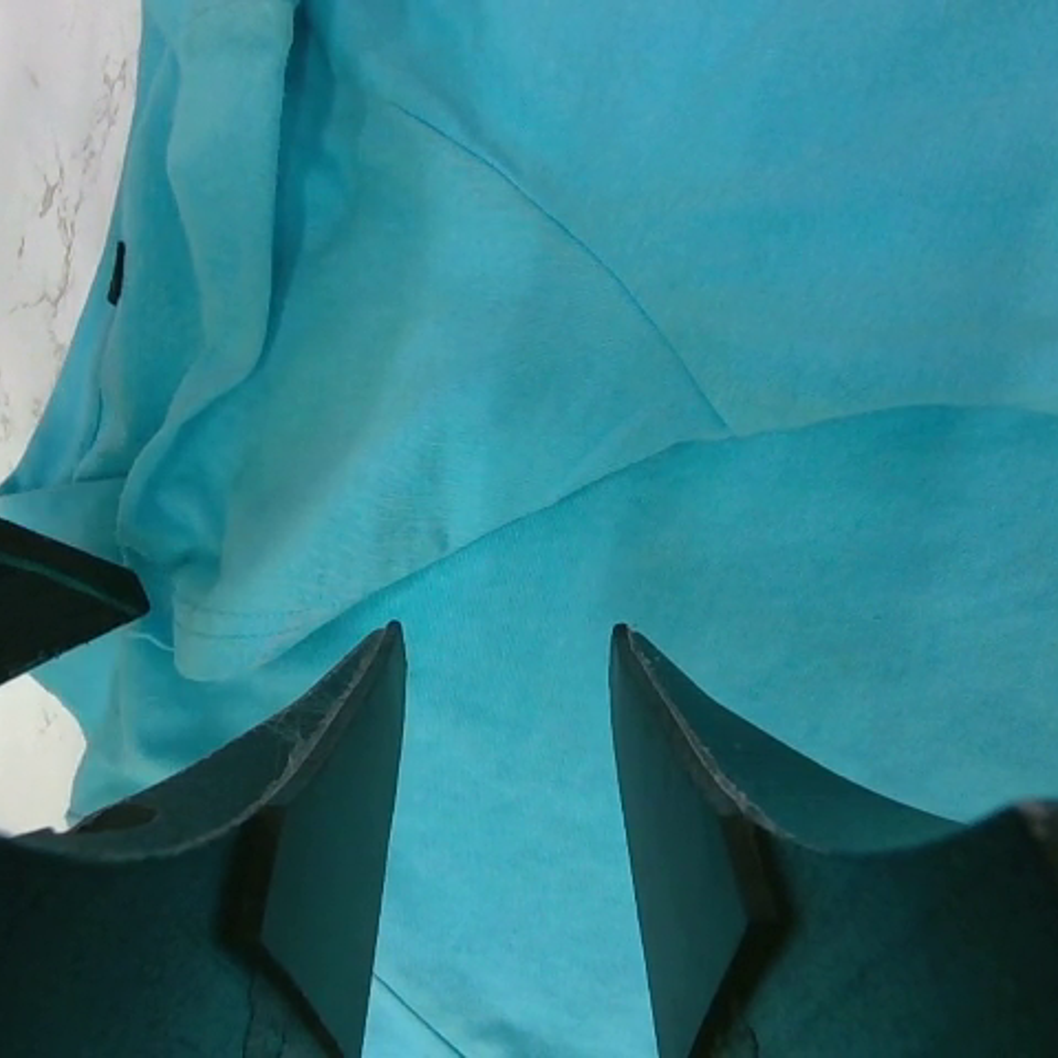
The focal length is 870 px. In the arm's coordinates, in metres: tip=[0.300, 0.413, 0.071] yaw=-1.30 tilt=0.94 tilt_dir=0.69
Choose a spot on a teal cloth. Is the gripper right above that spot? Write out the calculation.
Teal cloth: pixel (776, 336)
Spot straight below the gripper: (622, 615)
Offset right in the picture: about 0.036 m
Offset up in the picture: about 0.059 m
Picture right, in the arm's axes = (cos(yaw), sin(yaw)) = (cos(-1.30), sin(-1.30)) = (0.267, -0.964)
Picture up, in the arm's axes = (-sin(yaw), cos(yaw)) = (0.964, 0.267)
Move = offset right * picture right + offset up * picture up = 0.036 * (0.267, -0.964) + 0.059 * (0.964, 0.267) = (0.066, -0.019) m
Target = tip + move = (0.300, 0.413) + (0.066, -0.019) = (0.366, 0.394) m
Length of the move = sqrt(0.066^2 + (-0.019)^2) = 0.069 m
Lined up (within 0.02 m)? 0.069 >= 0.02, so no
